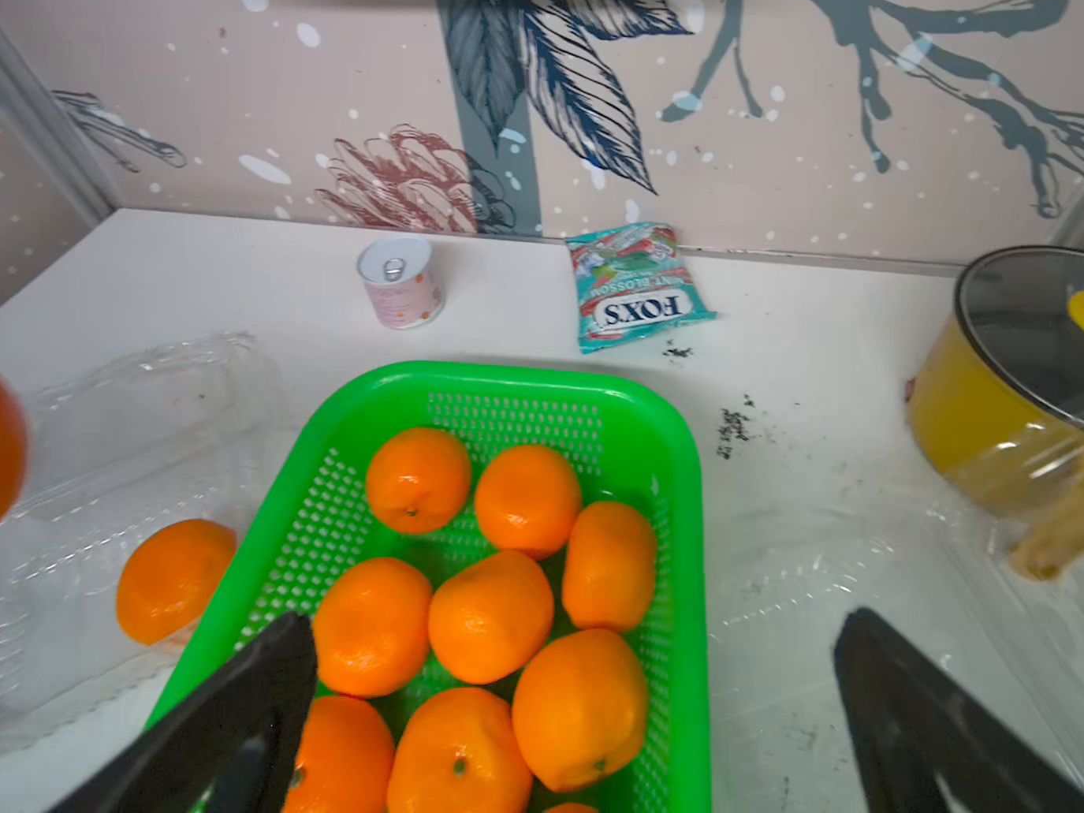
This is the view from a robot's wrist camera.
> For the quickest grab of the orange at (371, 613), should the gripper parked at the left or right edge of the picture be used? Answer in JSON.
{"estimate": "left"}
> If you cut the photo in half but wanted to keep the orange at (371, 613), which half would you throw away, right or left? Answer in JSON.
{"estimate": "right"}
